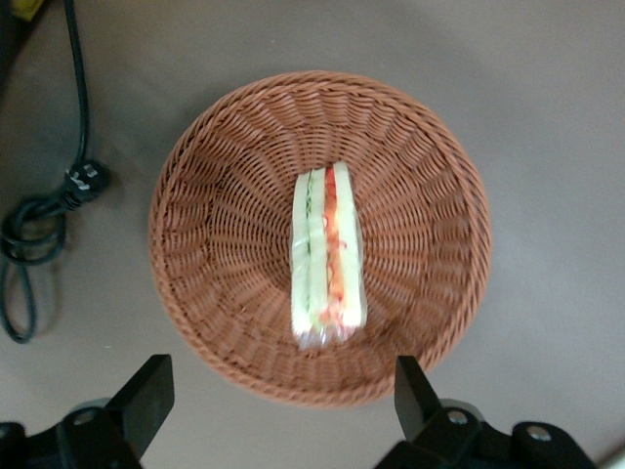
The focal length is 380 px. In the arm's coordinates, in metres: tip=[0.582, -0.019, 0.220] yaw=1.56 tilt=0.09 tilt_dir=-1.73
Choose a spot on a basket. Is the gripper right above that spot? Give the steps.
Basket: pixel (220, 217)
Going straight down, the gripper lands at: (309, 292)
Error right in the picture ≈ -0.095 m
Error up in the picture ≈ 0.044 m
Picture right, in the arm's axes = (cos(yaw), sin(yaw)) = (cos(1.56), sin(1.56)) = (0.011, 1.000)
Picture up, in the arm's axes = (-sin(yaw), cos(yaw)) = (-1.000, 0.011)
Move = error right · picture right + error up · picture up = -0.095 · (0.011, 1.000) + 0.044 · (-1.000, 0.011) = (-0.045, -0.095) m
Target = tip + move = (0.582, -0.019) + (-0.045, -0.095) = (0.537, -0.114) m
Length of the move = √((-0.045)² + (-0.095)²) = 0.105 m
Lined up (within 0.02 m)? 0.105 ≥ 0.02, so no
